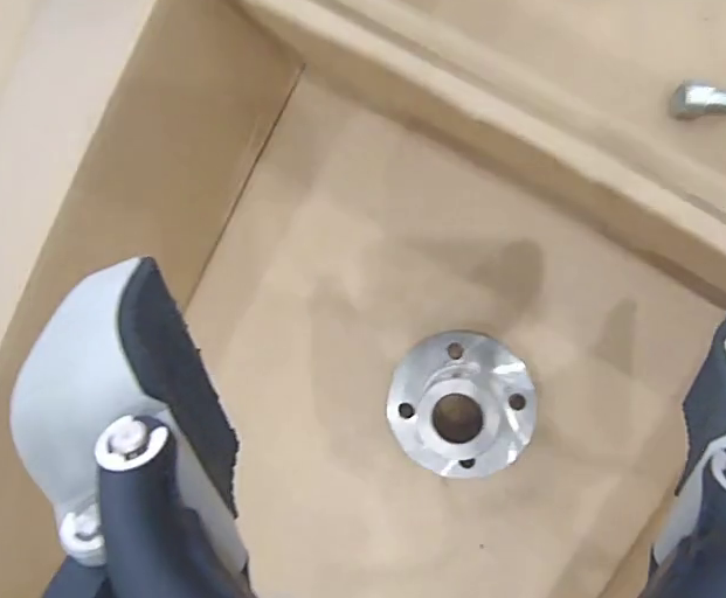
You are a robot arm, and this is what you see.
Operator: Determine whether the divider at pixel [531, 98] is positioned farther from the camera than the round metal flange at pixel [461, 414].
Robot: No
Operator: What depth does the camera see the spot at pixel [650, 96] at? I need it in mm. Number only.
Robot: 186
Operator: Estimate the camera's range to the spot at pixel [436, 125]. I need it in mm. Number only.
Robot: 188
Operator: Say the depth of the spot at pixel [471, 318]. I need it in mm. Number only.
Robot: 210
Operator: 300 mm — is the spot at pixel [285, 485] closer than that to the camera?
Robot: Yes
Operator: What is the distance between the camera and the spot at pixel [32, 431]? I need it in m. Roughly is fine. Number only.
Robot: 0.09
